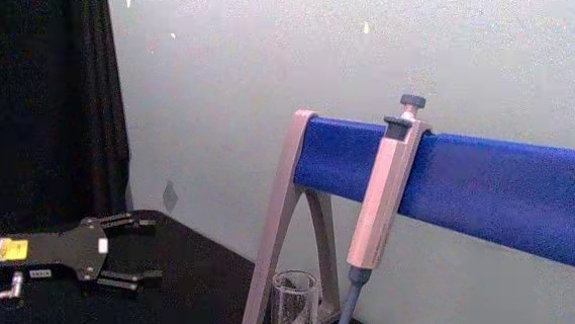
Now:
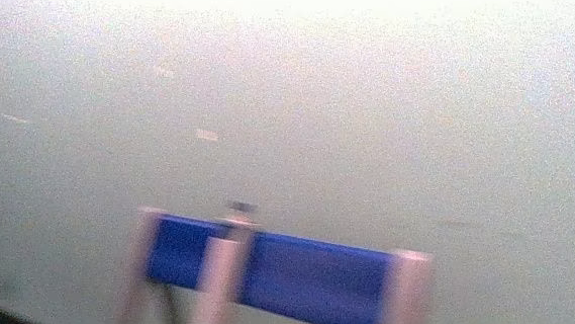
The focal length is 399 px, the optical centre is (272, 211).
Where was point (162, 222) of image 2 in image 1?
[311, 124]
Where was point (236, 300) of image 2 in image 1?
[395, 209]
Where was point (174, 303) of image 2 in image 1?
[321, 213]
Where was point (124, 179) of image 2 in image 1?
[270, 86]
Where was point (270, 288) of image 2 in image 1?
[438, 197]
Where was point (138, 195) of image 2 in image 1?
[284, 102]
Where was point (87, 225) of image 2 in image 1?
[234, 135]
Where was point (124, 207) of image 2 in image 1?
[270, 115]
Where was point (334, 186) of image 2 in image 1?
[528, 77]
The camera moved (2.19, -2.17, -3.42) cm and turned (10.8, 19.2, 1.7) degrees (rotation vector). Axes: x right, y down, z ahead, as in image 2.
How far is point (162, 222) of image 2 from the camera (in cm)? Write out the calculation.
Same point in image 1: (311, 124)
Lens distortion: small
Without the rotation = (311, 124) rotated by (-10.8, -19.2, -1.7) degrees = (174, 201)
Parallax in y = 201 - 222 = -21 px
Pixels from centre = 201 - 211 = -10 px
Depth = (focal length * move down - pixels from centre * move ahead) / parallax = (399 * (-2.17) - (-10) * (-3.42)) / (-21) = (-865.83 - 34.2) / (-21) = -900.03 / (-21) = 42.9 cm
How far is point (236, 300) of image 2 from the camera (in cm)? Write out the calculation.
Same point in image 1: (395, 209)
Lens distortion: small
Without the rotation = (395, 209) rotated by (-10.8, -19.2, -1.7) degrees = (259, 283)
Parallax in x = 259 - 236 = 23 px
Pixels from centre = 259 - 272 = -13 px
Depth = (focal length * move right - pixels from centre * move ahead) / parallax = (399 * 2.19 - (-13) * (-3.42)) / 23 = (873.81 - 44.46) / 23 = 829.35 / 23 = 36.1 cm
